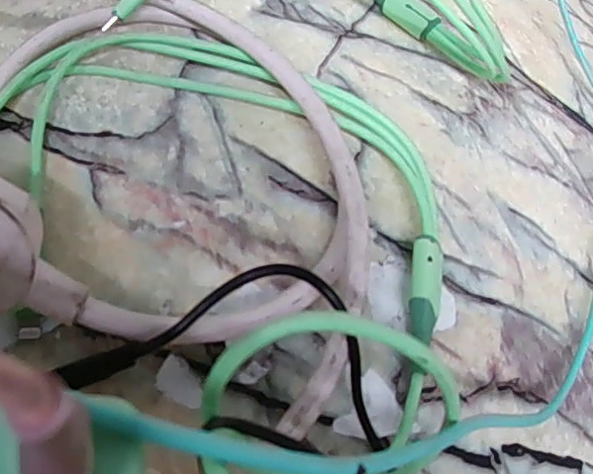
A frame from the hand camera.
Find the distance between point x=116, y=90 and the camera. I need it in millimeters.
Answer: Around 210 mm
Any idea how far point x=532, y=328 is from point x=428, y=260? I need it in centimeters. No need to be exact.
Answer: Around 5 cm
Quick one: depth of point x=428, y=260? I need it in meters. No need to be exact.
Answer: Around 0.21 m
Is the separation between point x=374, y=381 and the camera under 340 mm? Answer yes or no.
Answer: Yes
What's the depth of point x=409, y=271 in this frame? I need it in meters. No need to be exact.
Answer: Around 0.21 m
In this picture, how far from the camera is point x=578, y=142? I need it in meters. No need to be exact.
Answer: Around 0.27 m
